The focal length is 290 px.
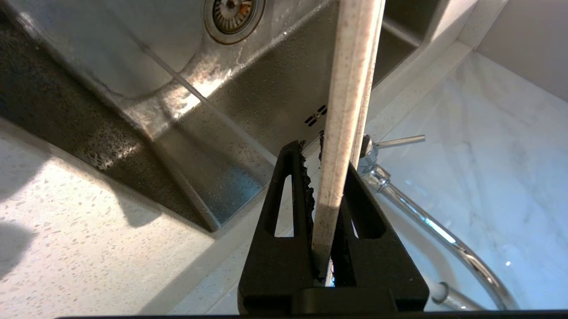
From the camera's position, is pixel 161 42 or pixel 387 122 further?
pixel 387 122

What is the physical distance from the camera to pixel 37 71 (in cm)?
23.1

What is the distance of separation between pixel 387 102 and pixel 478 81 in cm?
22.5

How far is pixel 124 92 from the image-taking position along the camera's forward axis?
388 mm

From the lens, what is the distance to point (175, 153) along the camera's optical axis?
0.468m

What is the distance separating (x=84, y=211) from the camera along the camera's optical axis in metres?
0.191

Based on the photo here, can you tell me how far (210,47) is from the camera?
44.3 cm

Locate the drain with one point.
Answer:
[232,11]

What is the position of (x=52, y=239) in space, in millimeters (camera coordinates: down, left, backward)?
(52, 152, -186)

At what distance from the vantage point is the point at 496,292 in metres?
0.355

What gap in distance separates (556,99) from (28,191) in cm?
83.1

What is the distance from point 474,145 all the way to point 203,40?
1.721 ft

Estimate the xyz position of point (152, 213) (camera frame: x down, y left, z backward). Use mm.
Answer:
(46, 116, -250)

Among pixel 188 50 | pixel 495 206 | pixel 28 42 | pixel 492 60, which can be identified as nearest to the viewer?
pixel 28 42

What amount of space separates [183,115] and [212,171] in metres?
0.110

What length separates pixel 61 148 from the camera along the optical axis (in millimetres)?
167

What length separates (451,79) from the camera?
24.08 inches

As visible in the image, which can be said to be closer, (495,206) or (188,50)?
(188,50)
